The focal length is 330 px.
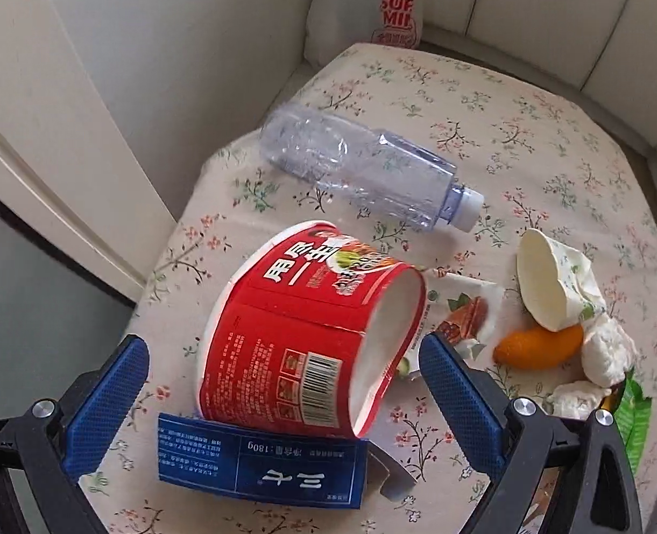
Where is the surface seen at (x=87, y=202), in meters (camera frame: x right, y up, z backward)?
(-0.136, 0.036, -0.150)

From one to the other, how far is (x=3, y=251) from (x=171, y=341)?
130mm

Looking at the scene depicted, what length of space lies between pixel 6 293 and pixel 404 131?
1.137 feet

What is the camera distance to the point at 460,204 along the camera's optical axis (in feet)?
0.731

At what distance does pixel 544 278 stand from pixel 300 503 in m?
0.223

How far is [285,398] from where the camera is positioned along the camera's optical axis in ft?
0.408

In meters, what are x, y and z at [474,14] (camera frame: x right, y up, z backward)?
(0.423, 0.653, -0.630)

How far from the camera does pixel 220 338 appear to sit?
0.130m

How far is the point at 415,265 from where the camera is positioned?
0.247 metres

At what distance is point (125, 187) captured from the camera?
18.2 cm

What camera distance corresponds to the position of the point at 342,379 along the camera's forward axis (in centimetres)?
11.8

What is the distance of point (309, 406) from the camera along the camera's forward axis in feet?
0.407

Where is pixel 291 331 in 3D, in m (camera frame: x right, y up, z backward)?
(-0.014, -0.025, -0.124)

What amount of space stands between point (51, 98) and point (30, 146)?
0.082 feet

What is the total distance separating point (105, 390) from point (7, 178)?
0.352 ft

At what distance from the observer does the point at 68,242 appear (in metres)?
0.142

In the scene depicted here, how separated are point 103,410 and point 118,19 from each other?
33.9 cm

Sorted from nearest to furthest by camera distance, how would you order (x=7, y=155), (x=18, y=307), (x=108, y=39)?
(x=7, y=155), (x=18, y=307), (x=108, y=39)

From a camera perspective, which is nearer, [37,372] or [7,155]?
[7,155]

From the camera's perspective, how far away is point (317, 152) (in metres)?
0.242

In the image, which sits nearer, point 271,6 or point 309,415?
point 309,415

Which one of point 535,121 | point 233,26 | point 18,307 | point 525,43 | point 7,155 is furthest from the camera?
point 525,43

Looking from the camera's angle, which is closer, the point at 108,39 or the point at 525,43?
the point at 108,39
